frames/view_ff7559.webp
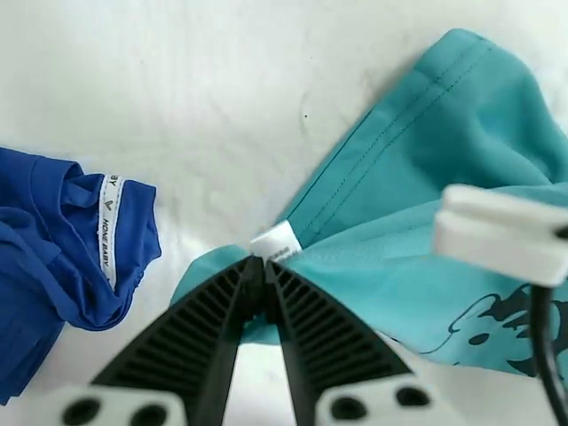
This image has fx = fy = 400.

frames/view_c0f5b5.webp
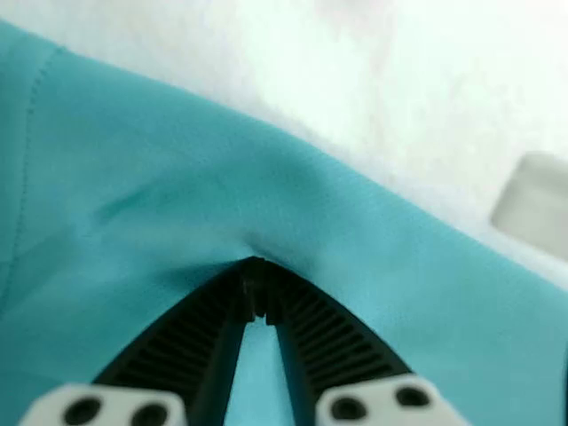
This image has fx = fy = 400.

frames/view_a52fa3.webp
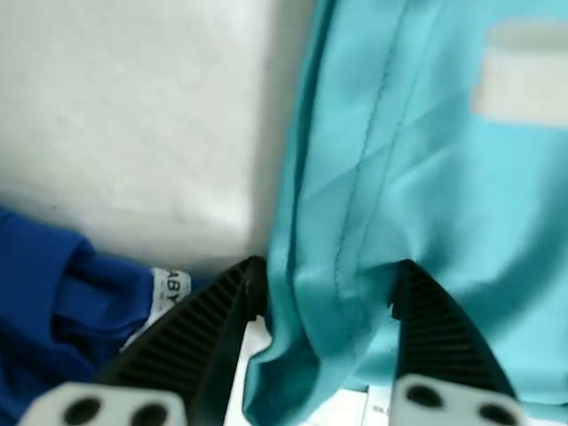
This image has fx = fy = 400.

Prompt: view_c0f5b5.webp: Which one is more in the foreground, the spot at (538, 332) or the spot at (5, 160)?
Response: Going with the spot at (5, 160).

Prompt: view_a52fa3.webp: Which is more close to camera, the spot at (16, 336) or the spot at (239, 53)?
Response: The spot at (239, 53) is closest.

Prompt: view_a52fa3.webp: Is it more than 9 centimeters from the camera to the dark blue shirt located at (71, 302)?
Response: Yes.

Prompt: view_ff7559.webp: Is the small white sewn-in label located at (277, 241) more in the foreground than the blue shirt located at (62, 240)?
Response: Yes.

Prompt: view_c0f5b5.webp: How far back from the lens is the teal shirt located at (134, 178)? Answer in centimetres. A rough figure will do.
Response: 13 centimeters.

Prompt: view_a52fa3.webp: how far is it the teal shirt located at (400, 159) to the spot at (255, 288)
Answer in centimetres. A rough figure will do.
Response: Around 6 centimeters, point to point.

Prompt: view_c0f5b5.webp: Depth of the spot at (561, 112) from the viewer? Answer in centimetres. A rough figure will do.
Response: It's roughly 14 centimeters from the lens.

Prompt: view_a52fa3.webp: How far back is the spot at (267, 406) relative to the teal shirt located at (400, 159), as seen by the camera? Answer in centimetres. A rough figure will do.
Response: About 3 centimeters further away.

